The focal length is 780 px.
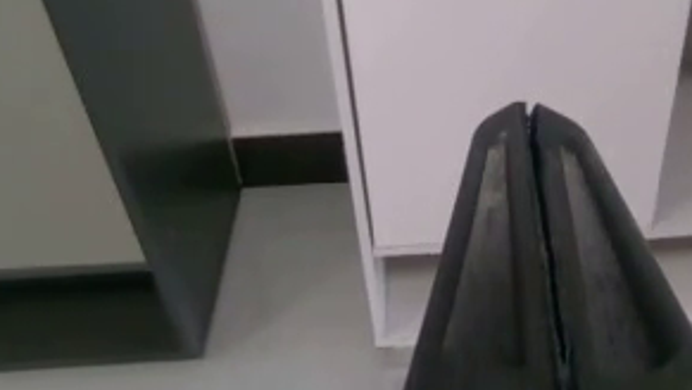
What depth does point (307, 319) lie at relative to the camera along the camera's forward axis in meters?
0.49

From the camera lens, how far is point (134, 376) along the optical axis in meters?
0.48

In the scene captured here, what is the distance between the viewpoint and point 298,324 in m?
0.49

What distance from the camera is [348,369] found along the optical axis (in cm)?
45.9

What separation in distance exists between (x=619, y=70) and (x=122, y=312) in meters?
0.32

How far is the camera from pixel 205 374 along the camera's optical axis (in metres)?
0.47

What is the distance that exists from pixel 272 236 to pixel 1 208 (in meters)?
0.19

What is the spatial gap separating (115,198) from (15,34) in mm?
91

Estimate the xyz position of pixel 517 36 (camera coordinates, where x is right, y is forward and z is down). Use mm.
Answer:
(72, 320, -67)

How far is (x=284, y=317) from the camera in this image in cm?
49.5

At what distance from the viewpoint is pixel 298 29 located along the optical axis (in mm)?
508

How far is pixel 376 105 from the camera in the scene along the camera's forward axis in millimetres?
346

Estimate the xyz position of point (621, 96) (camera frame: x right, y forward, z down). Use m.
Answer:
(0.125, 0.338, -0.045)

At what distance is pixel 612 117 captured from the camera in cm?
34.6

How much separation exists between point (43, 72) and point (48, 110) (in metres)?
0.02

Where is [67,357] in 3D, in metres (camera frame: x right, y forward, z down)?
(-0.156, 0.478, 0.092)

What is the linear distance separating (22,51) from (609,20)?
24.1 cm
